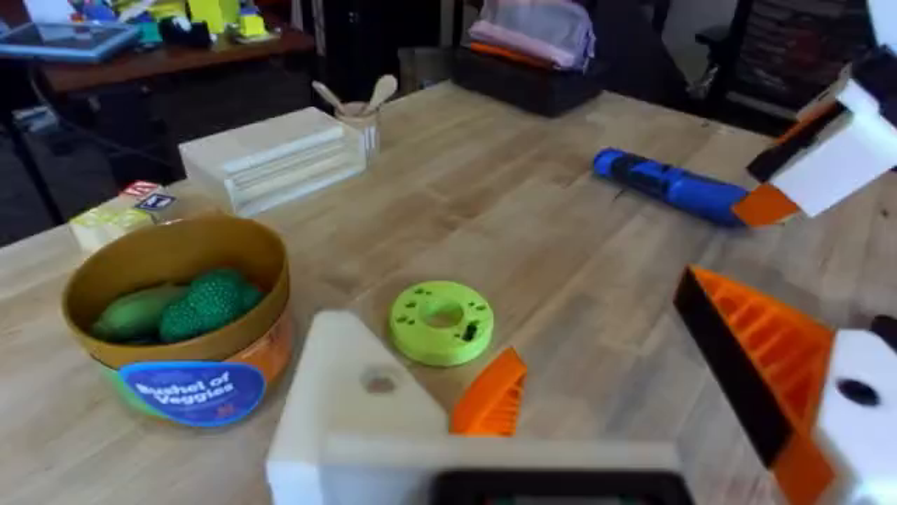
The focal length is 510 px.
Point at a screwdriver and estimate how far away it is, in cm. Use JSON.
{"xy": [672, 185], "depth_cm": 61.3}
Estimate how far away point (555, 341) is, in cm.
43.9
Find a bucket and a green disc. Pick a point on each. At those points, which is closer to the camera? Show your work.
Bucket: at (180, 333), depth ≈ 30.3 cm
Green disc: at (442, 321), depth ≈ 44.1 cm
Depths: 30.3 < 44.1
Answer: bucket
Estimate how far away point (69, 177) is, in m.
2.07
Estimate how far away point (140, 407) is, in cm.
33.2
